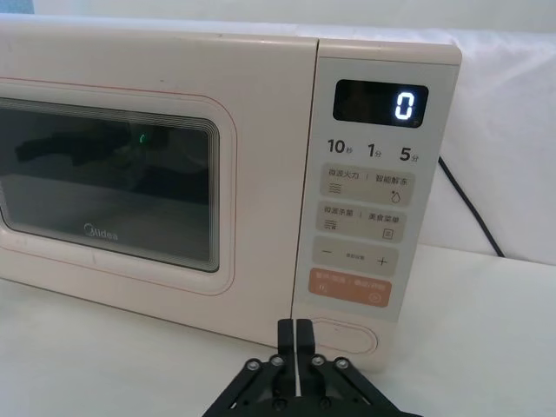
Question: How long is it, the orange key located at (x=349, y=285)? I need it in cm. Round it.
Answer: About 6 cm.

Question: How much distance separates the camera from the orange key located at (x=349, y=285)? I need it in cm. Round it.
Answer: About 25 cm.

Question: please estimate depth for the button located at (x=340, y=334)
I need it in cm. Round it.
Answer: About 27 cm.

